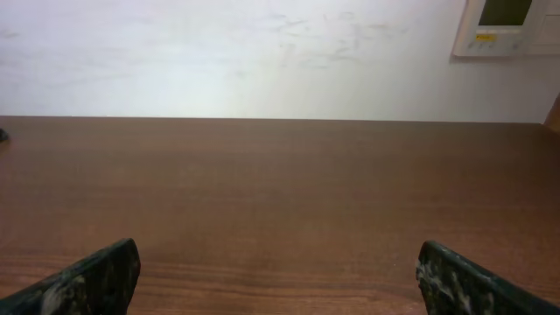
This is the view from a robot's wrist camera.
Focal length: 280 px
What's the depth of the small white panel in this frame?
52.9 cm
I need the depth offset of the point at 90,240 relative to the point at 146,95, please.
-28.8 cm
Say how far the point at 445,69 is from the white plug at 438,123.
not found
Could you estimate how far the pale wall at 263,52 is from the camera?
56.8 cm
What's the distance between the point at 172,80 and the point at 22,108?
35.8 cm
